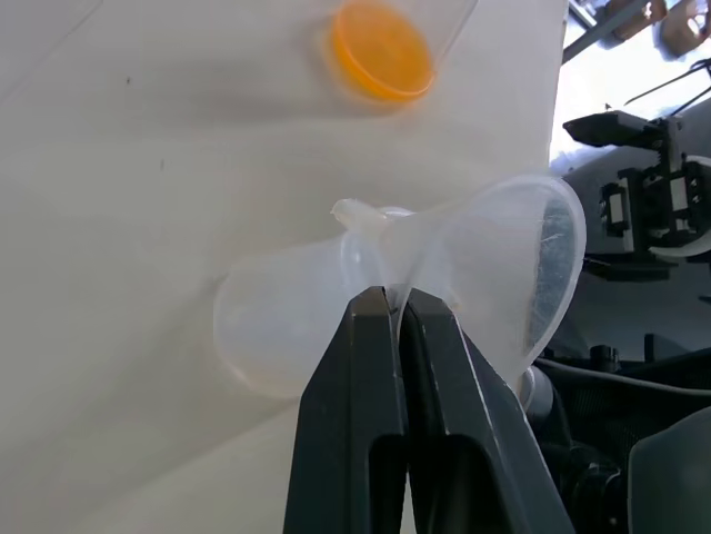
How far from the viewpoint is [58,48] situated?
0.763 ft

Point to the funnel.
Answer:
[489, 268]

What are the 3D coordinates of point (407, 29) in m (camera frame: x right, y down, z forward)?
(0.043, -0.199, 0.360)

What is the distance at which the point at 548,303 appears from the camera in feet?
0.420

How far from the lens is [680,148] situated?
246 millimetres

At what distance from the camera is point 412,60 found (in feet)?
1.162

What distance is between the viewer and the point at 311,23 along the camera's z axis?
32.0cm

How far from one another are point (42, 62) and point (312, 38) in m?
0.172

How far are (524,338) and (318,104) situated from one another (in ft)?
0.774

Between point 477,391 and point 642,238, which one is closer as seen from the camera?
point 477,391

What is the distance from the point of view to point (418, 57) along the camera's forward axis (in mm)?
358

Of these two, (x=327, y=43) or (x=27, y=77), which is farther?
(x=327, y=43)

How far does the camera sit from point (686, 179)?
9.81 inches

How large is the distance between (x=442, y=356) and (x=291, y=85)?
27.6cm

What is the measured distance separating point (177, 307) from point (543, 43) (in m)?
0.461

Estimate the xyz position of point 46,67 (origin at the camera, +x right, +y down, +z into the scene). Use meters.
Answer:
(-0.163, -0.106, 0.227)

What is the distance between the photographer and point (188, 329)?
0.223 m

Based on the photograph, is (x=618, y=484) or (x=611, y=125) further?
(x=618, y=484)
